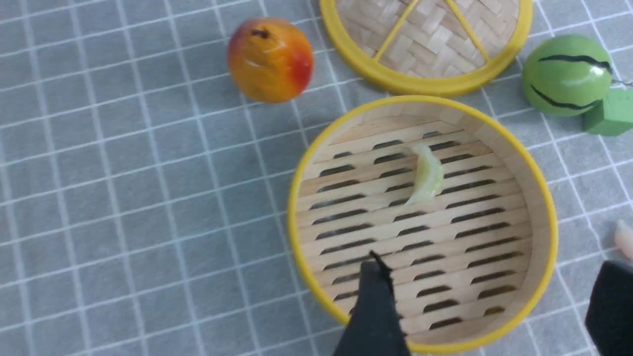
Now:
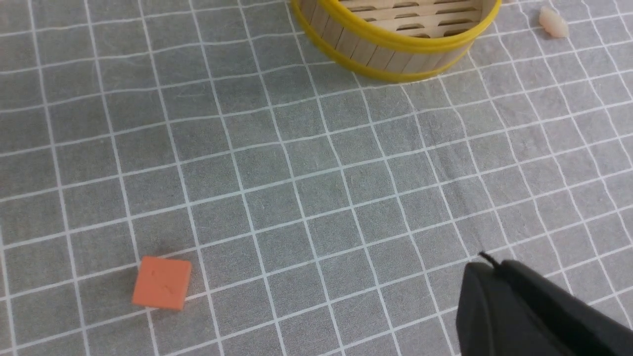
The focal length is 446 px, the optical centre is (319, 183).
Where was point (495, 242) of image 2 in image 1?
out of view
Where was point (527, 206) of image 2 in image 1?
out of view
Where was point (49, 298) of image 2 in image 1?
out of view
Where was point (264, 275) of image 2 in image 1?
out of view
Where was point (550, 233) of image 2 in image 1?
out of view
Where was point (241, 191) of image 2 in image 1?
out of view
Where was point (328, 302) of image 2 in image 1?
out of view
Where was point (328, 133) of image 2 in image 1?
out of view
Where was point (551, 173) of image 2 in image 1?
out of view
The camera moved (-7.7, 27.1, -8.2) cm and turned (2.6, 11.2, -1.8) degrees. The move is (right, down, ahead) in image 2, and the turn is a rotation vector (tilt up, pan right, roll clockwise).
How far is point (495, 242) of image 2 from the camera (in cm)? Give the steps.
In image 1: out of view, so can't triangulate
Depth ~ 45.4 cm
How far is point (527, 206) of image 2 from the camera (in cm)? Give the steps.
In image 1: out of view, so can't triangulate
Depth ~ 47.9 cm
